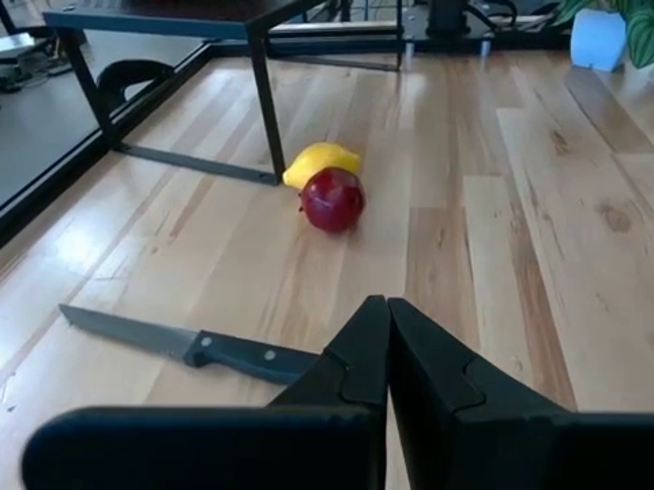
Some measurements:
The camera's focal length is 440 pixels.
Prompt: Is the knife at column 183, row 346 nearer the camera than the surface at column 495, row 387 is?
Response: no

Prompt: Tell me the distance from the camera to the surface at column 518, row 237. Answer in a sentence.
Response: The camera sees the surface at column 518, row 237 at a depth of 32 centimeters.

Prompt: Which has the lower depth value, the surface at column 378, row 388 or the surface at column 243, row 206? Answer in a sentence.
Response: Of the two, the surface at column 378, row 388 and the surface at column 243, row 206, the one nearest the camera is the surface at column 378, row 388.

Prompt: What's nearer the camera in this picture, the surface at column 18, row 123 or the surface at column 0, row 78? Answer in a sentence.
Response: The nearer to the camera, of the surface at column 18, row 123 and the surface at column 0, row 78, is the surface at column 18, row 123.

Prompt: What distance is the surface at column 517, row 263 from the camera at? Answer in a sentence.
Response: The image puts the surface at column 517, row 263 at a depth of 29 centimeters.

